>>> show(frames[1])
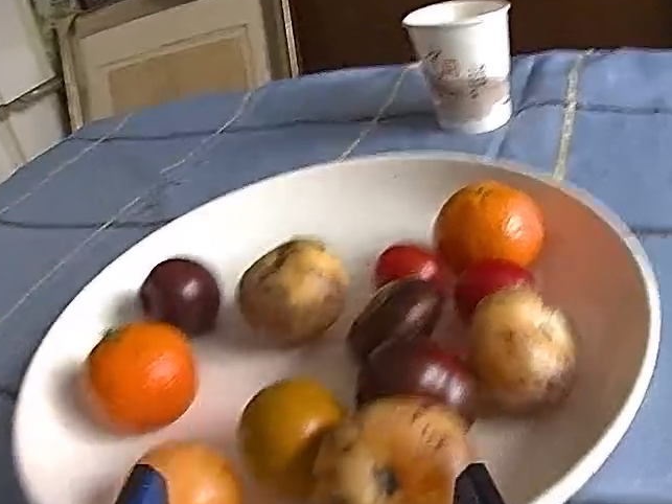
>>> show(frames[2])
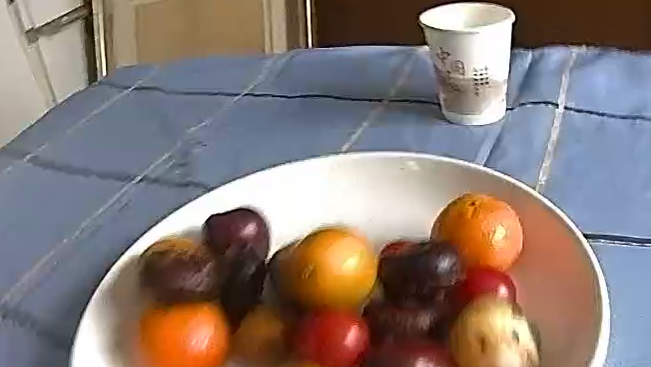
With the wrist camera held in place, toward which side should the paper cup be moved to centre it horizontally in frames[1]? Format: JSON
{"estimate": "left"}
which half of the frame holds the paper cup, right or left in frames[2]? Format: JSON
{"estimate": "right"}
